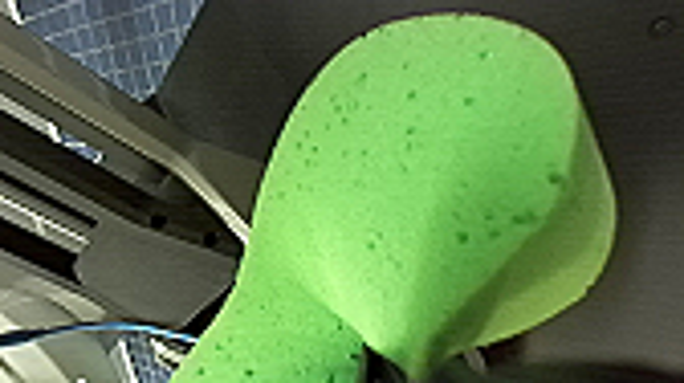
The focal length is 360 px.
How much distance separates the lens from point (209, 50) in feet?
1.271

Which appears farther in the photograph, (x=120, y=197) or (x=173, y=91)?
(x=173, y=91)

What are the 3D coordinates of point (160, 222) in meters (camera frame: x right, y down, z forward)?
(-0.101, 0.016, 0.209)

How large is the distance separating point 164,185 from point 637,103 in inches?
10.72

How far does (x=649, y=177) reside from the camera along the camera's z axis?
0.185 m

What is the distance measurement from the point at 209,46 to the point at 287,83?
132 millimetres

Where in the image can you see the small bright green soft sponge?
(429, 173)

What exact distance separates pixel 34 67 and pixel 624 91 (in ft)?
1.051

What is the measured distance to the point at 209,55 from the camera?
1.273 ft

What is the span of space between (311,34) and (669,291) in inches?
10.95

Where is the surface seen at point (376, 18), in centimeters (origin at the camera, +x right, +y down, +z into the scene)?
(3.1, -12.3, 24.8)

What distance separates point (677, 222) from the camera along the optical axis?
0.598 ft

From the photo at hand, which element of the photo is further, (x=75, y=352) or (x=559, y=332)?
(x=75, y=352)

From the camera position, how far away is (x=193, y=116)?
41.8cm

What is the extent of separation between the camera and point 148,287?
237 millimetres

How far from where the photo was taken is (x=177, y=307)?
247 millimetres

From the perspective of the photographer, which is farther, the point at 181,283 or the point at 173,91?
the point at 173,91

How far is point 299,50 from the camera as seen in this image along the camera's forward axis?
0.289 metres
